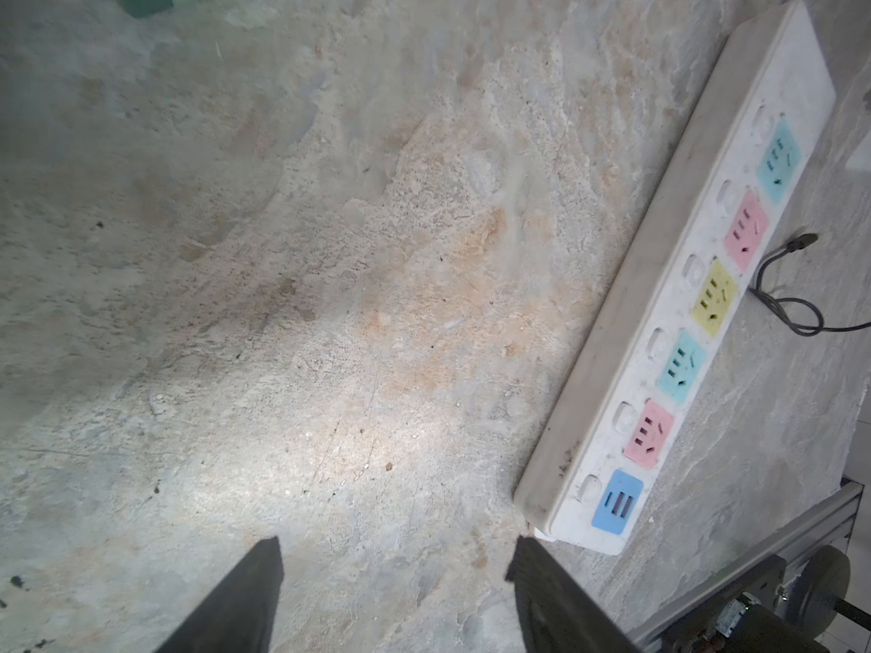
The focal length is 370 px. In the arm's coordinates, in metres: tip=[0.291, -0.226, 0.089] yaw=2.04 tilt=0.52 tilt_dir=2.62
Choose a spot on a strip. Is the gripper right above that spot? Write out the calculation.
Strip: pixel (684, 339)
Spot straight below the gripper: (327, 431)
Error right in the picture ≈ 0.210 m
Error up in the picture ≈ 0.027 m
Picture right, in the arm's axes = (cos(yaw), sin(yaw)) = (cos(2.04), sin(2.04)) = (-0.452, 0.892)
Picture up, in the arm's axes = (-sin(yaw), cos(yaw)) = (-0.892, -0.452)
Move = error right * picture right + error up * picture up = 0.210 * (-0.452, 0.892) + 0.027 * (-0.892, -0.452) = (-0.119, 0.175) m
New position = tip + move = (0.291, -0.226) + (-0.119, 0.175) = (0.172, -0.051) m
Distance to move = sqrt((-0.119)^2 + 0.175^2) = 0.212 m
Lined up (within 0.02 m)? 0.212 >= 0.02, so no
